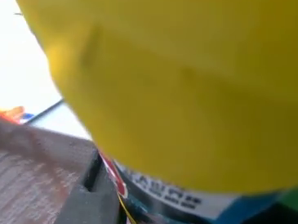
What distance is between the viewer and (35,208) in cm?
52.3

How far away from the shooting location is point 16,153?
24.99 inches

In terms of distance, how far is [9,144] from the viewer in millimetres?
664

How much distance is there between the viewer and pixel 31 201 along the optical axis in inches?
21.15

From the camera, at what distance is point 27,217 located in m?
0.51

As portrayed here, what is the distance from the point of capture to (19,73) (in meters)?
1.89

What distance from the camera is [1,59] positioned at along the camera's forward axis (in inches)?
69.39

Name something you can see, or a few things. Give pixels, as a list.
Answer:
- yellow lid (223, 73)

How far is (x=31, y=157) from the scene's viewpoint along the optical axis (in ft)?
2.05
